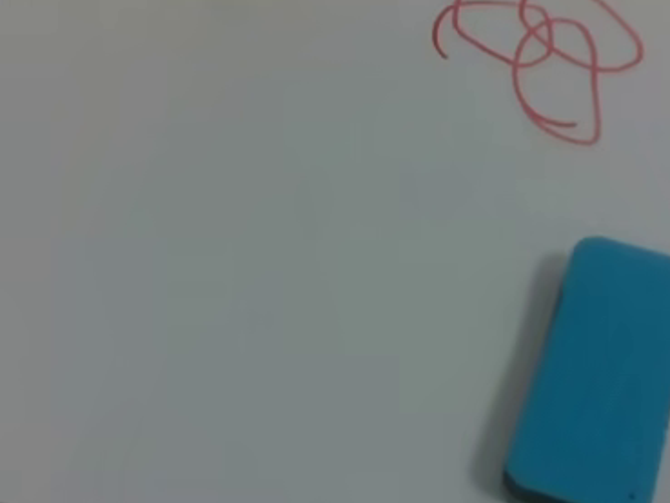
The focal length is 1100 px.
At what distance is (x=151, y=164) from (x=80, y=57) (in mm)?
65

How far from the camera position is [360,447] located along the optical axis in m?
0.394

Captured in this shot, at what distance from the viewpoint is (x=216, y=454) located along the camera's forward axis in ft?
1.291

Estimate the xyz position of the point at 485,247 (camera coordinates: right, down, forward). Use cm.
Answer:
(6.0, -0.2, 43.7)

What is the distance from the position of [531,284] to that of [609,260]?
0.031 meters

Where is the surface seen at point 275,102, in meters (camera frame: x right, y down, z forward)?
(-0.025, -0.063, 0.473)

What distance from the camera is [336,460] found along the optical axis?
1.286ft

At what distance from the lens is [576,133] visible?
46.3cm

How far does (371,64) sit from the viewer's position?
0.483 metres

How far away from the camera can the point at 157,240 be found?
43.9cm

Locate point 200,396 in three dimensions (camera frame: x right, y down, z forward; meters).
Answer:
(-0.049, 0.053, 0.405)

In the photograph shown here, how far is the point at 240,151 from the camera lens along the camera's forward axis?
0.461 m

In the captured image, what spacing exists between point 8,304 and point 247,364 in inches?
3.70

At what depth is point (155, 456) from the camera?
394mm

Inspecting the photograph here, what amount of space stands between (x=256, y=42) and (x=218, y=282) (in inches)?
4.67

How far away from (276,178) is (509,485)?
15.8cm

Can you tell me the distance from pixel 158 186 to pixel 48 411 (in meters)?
0.103

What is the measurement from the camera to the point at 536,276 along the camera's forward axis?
430 millimetres
